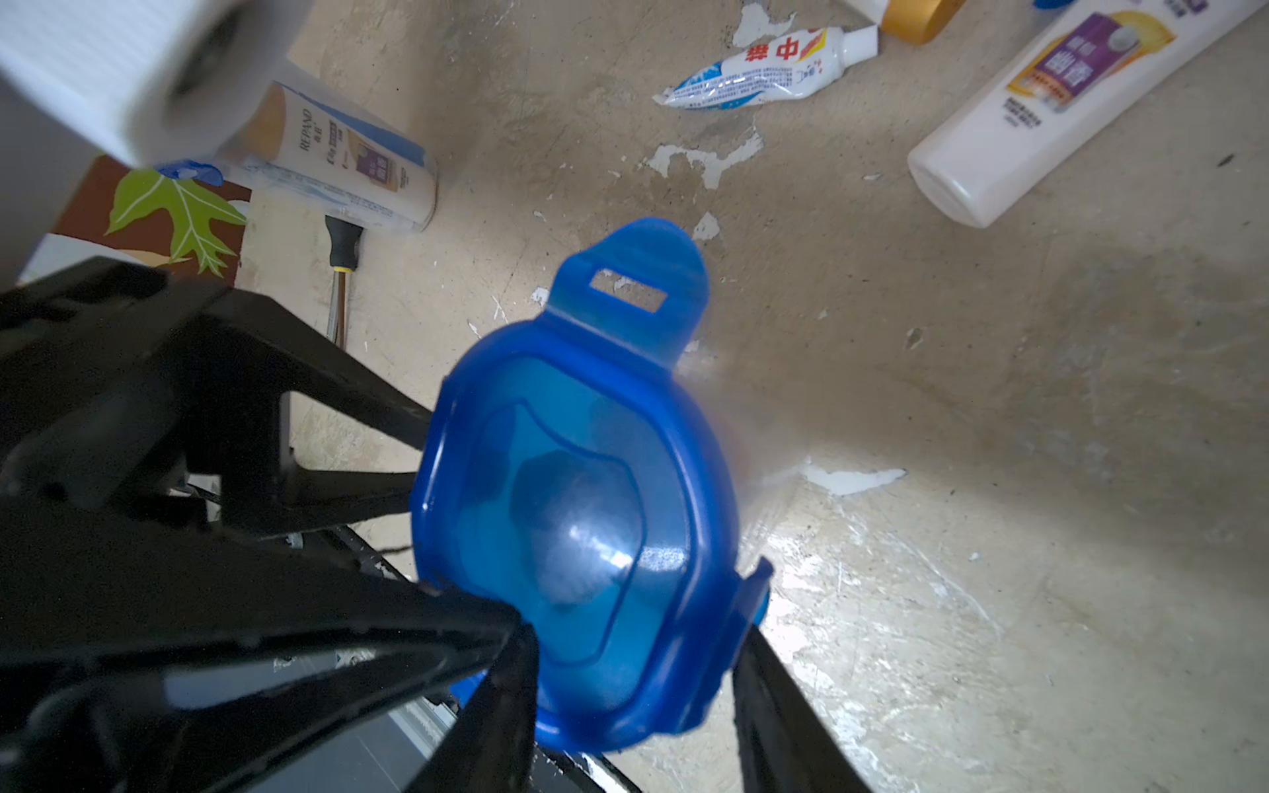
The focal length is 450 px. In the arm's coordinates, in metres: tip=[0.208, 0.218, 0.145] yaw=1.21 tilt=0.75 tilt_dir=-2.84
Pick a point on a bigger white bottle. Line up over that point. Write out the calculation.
Bigger white bottle: pixel (1112, 45)
Where the gripper would land: (633, 649)
Error right in the picture ≈ 0.118 m
Error up in the picture ≈ 0.161 m
Picture right, in the arm's axes = (cos(yaw), sin(yaw)) = (cos(1.21), sin(1.21)) = (0.353, 0.936)
Picture up, in the arm's axes = (-sin(yaw), cos(yaw)) = (-0.936, 0.353)
Move = error right · picture right + error up · picture up = 0.118 · (0.353, 0.936) + 0.161 · (-0.936, 0.353) = (-0.109, 0.167) m
Goal = tip + move = (0.208, 0.218) + (-0.109, 0.167) = (0.099, 0.385) m
Length of the move = √((-0.109)² + 0.167²) = 0.199 m
Already lined up (within 0.02 m)? 0.199 ≥ 0.02, so no
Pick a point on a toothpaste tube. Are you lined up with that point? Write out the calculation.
Toothpaste tube: pixel (786, 67)
Where the gripper would land: (633, 649)
Error right in the picture ≈ 0.015 m
Error up in the picture ≈ 0.206 m
Picture right, in the arm's axes = (cos(yaw), sin(yaw)) = (cos(1.21), sin(1.21)) = (0.353, 0.936)
Picture up, in the arm's axes = (-sin(yaw), cos(yaw)) = (-0.936, 0.353)
Move = error right · picture right + error up · picture up = 0.015 · (0.353, 0.936) + 0.206 · (-0.936, 0.353) = (-0.188, 0.087) m
Goal = tip + move = (0.208, 0.218) + (-0.188, 0.087) = (0.020, 0.305) m
Length of the move = √((-0.188)² + 0.087²) = 0.207 m
Lined up (within 0.02 m)? 0.207 ≥ 0.02, so no
